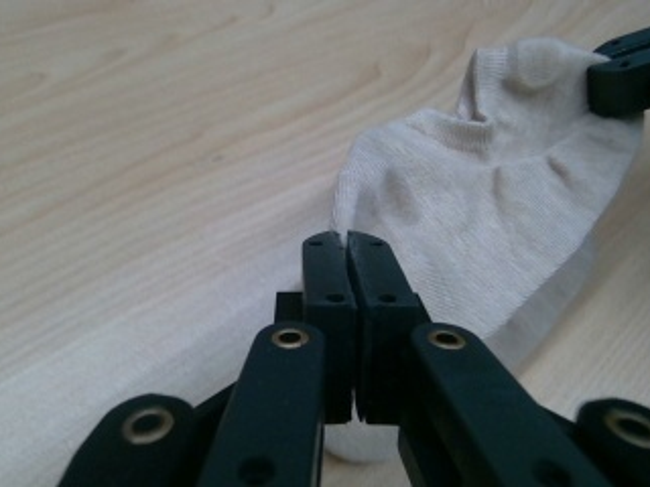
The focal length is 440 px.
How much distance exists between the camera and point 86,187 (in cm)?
20.3

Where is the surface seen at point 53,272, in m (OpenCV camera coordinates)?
(-0.112, 0.012, 0.175)

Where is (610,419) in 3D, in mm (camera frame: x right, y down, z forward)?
(37, 23, 60)

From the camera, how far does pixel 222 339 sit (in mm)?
169

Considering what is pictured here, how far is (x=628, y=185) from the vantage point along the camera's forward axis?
25.8 cm

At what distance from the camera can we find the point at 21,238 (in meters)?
0.18

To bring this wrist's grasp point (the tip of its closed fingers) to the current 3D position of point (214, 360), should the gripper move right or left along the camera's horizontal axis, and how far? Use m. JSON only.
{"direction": "left", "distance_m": 0.045}

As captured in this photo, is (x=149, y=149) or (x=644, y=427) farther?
(x=149, y=149)

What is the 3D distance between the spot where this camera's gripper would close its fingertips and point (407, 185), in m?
0.06

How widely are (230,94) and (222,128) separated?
0.03 m

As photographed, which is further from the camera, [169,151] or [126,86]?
[126,86]

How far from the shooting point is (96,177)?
20.8cm

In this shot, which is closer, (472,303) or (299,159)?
(472,303)

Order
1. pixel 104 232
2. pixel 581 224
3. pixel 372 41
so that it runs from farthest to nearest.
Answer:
pixel 372 41 → pixel 104 232 → pixel 581 224

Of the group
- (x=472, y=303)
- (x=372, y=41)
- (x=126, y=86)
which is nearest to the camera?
(x=472, y=303)

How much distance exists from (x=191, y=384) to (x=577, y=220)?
0.16 meters

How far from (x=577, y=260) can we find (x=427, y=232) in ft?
0.33

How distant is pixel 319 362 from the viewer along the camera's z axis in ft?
0.22

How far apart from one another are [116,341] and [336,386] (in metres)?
0.12

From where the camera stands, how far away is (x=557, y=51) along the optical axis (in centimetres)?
17.9

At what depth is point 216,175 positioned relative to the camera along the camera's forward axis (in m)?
0.22

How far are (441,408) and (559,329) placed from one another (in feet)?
0.52

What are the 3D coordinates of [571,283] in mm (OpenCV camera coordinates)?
(110, 18, 204)

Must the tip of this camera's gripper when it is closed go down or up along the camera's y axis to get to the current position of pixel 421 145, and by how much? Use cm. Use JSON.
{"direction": "up", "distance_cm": 4.6}

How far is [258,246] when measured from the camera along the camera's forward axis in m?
0.20

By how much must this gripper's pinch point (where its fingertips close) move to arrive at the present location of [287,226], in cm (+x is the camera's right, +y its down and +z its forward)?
(-2.1, -1.6, 9.3)

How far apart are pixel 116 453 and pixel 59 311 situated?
13.8cm
